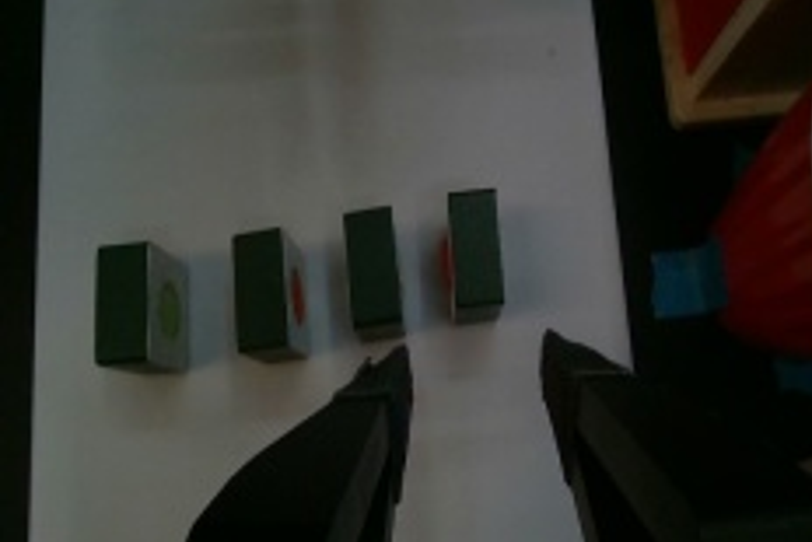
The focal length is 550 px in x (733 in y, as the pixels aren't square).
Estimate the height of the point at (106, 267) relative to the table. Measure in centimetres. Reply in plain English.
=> Its height is 3.6 centimetres.
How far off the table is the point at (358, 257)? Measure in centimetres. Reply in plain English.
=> Its height is 3.5 centimetres.
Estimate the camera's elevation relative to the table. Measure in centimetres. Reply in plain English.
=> It's 24.8 centimetres up.
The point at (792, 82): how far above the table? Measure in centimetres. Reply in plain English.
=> It's 1.7 centimetres up.
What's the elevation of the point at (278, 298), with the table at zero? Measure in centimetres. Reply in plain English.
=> It's 3.6 centimetres up.
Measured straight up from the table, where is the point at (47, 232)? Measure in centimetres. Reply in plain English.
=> It's 0.0 centimetres up.
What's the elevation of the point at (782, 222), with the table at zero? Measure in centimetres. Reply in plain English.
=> It's 7.2 centimetres up.
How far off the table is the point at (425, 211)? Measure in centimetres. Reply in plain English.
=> It's 0.0 centimetres up.
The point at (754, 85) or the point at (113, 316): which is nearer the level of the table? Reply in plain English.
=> It's the point at (754, 85).
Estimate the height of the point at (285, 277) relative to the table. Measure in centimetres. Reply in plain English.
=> It's 3.5 centimetres up.
